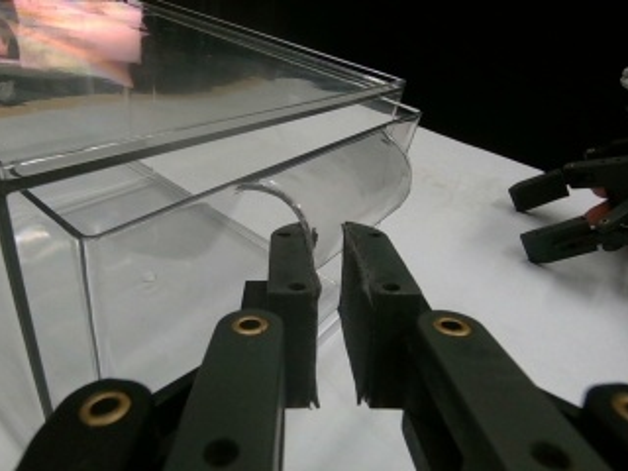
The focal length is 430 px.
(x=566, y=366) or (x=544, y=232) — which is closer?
(x=566, y=366)

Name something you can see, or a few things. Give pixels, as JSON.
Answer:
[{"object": "box", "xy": [163, 197]}]

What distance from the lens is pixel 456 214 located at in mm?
346

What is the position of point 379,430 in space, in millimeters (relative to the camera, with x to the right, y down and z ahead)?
(26, 77, 170)

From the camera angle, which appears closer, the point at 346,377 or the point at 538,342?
the point at 346,377

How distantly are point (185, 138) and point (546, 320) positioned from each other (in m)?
0.247

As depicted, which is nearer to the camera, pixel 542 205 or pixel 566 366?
pixel 566 366

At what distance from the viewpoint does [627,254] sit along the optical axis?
1.145ft

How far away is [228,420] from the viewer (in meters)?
0.051

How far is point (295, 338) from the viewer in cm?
7.8

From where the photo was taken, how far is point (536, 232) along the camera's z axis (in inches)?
11.57

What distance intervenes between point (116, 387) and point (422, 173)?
1.234 feet

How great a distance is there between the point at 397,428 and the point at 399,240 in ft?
0.477

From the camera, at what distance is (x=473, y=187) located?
1.312 ft

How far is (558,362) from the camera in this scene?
0.227m

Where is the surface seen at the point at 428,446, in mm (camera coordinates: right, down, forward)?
(18, 34, 69)

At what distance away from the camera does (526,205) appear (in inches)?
14.40

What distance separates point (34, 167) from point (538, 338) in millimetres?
252
